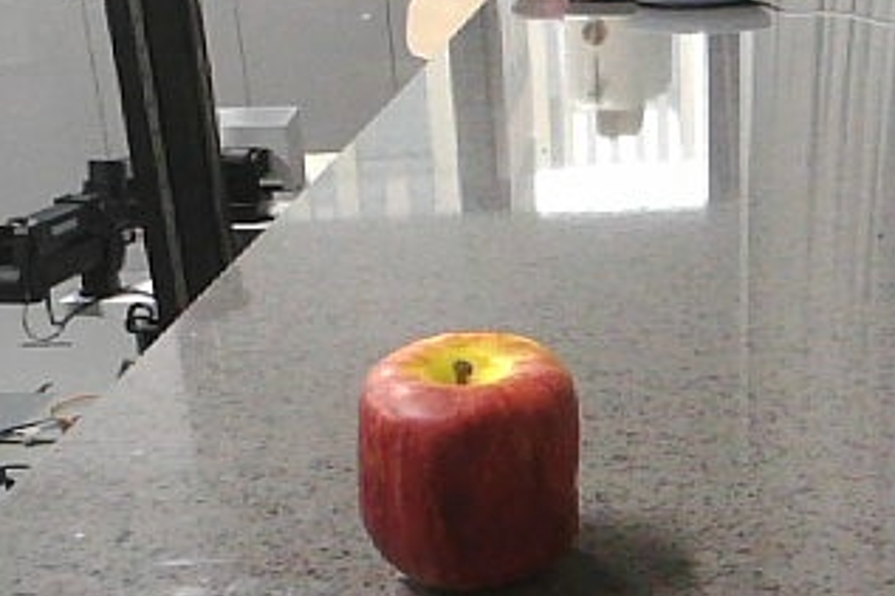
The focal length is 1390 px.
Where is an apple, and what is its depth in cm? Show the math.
Location: (472, 464)
Endpoints: (468, 331), (468, 591)
Size in the image = 591 - 331 = 260 px
Actual size ≈ 7.7 cm
Distance from the camera = focal length * actual size / size in the image = 1390 * 7.7 / 260 = 41.2 cm
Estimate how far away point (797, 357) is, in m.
0.588
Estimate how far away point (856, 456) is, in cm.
48.9
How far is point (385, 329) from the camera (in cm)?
65.9
